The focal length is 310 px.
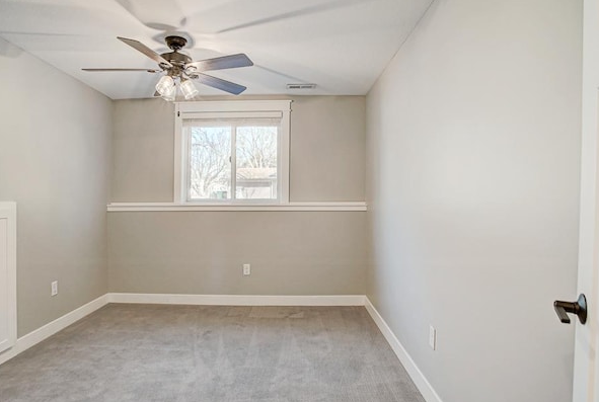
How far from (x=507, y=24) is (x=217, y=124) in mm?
3070

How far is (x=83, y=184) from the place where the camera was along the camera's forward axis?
325 centimetres

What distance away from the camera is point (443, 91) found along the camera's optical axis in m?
1.73

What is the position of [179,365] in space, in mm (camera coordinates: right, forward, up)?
(-875, 2327, -1200)

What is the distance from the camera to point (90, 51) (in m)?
2.50

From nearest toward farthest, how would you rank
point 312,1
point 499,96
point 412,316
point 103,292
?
1. point 499,96
2. point 312,1
3. point 412,316
4. point 103,292

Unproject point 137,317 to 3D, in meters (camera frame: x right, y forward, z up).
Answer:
(-1.66, 3.24, -1.19)

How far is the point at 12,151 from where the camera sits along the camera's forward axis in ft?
7.91

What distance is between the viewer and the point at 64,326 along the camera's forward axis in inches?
117

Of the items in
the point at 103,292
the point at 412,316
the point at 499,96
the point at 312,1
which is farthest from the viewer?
the point at 103,292

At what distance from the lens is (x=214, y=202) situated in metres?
3.73

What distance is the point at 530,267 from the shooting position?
109cm

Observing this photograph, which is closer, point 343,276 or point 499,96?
point 499,96

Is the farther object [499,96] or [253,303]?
[253,303]

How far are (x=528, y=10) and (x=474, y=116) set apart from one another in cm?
45

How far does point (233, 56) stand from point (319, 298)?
269 centimetres

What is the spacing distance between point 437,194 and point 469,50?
2.49ft

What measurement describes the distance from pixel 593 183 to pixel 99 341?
3.32 metres

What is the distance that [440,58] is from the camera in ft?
5.80

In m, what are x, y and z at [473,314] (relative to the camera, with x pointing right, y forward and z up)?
(0.80, 1.44, -0.52)

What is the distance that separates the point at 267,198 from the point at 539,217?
296cm

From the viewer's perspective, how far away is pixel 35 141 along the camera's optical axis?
2631 mm

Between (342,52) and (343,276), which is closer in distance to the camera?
(342,52)
